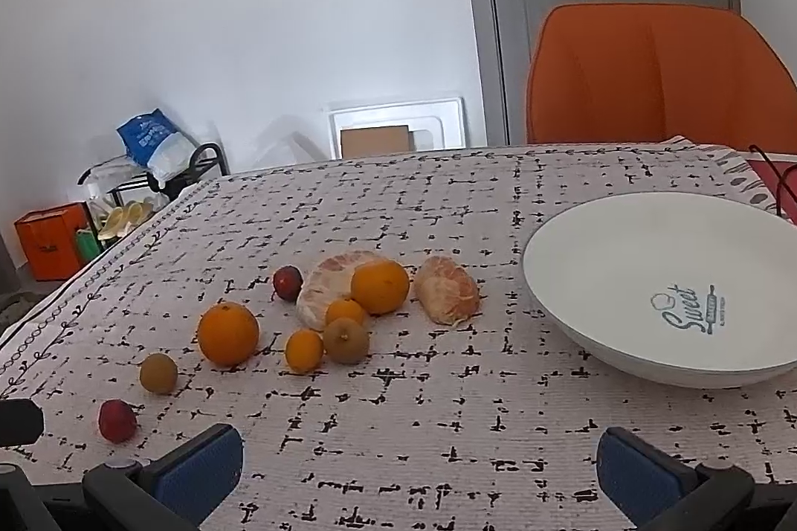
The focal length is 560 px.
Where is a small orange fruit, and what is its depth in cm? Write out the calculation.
Location: (229, 331)
Edges: (214, 306), (242, 362)
Apparent span = √((242 - 214)² + (362 - 306)²) = 63 px
Actual span ≈ 4.0 cm
Distance = focal length · actual span / apparent span = 560 · 4.0 / 63 = 35.6 cm
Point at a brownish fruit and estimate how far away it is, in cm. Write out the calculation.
Location: (345, 338)
Edges: (346, 317), (346, 364)
Apparent span = 364 - 317 = 47 px
Actual span ≈ 2.7 cm
Distance = focal length · actual span / apparent span = 560 · 2.7 / 47 = 32.2 cm
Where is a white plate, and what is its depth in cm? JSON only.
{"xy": [683, 291], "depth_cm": 33.4}
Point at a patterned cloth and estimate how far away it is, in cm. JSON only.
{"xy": [444, 458], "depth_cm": 25.5}
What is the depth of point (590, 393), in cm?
27.9
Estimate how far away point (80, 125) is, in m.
2.040
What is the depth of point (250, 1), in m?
1.698
